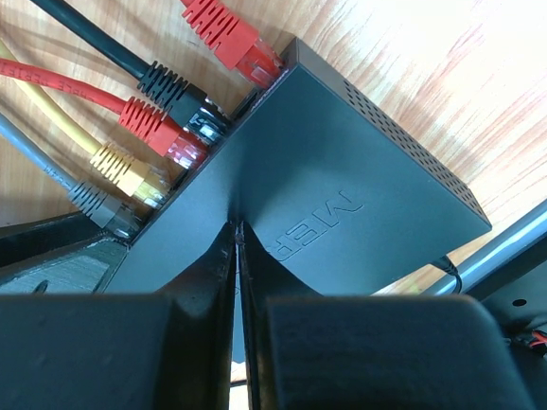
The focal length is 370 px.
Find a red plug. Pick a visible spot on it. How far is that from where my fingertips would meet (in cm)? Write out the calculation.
Where the fingertips would meet: at (237, 231), depth ≈ 14.9 cm
Red plug: at (142, 118), depth ≈ 13.5 cm
Ahead = object depth − fingertip depth = 13.5 − 14.9 = -1.4 cm
Right of the fingertips ≈ -3.5 cm
Down from the fingertips ≈ -4.3 cm
Straight-line distance = √(ahead² + right² + down²) = √((-1.4)² + (-3.5)² + (-4.3)²) = 5.7 cm
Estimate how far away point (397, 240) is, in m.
0.14
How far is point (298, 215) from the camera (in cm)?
14.0
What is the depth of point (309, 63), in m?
0.11
